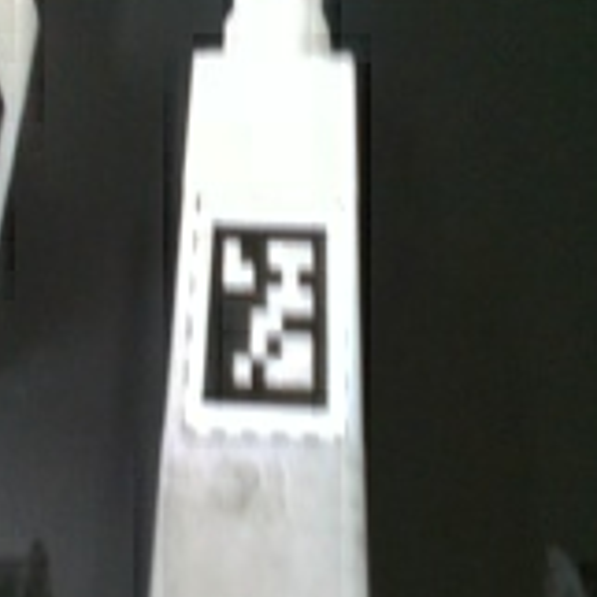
Input: In this picture, how far from the camera is point 361,124?
[A] 228 mm
[B] 148 mm
[C] 349 mm
[D] 97 mm
Output: [B]
Input: Depth-wise, which is further back, point 528,317 or point 342,42?
[A] point 342,42
[B] point 528,317
Output: [A]
Input: Is point 517,517 more distant from the camera than 70 mm?
[A] No
[B] Yes
Output: [B]
Input: Under 300 mm from the camera, point 491,420?
[A] Yes
[B] No
Output: [A]
Input: the depth at point 64,554?
[A] 56 mm
[B] 114 mm
Output: [B]
Input: Distance from point 591,391 to point 517,517?
[A] 53 mm
[B] 25 mm
Output: [B]
